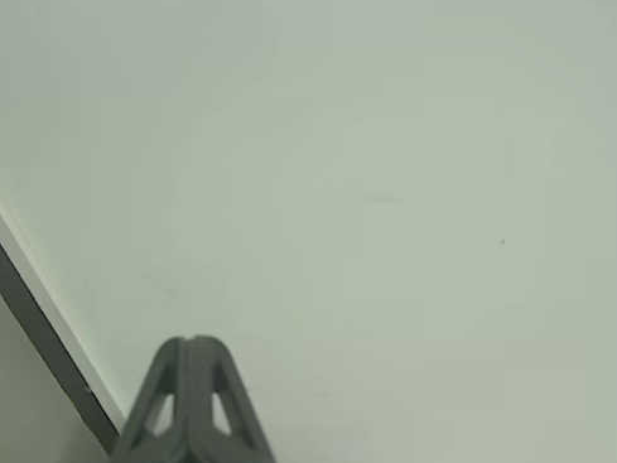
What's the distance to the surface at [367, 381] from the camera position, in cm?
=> Approximately 78.7 cm.
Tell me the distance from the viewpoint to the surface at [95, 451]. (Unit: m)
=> Approximately 0.823 m.
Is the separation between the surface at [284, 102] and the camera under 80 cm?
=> yes
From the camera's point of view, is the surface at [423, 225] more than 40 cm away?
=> yes
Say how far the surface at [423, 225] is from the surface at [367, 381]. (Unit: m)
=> It's about 0.222 m.
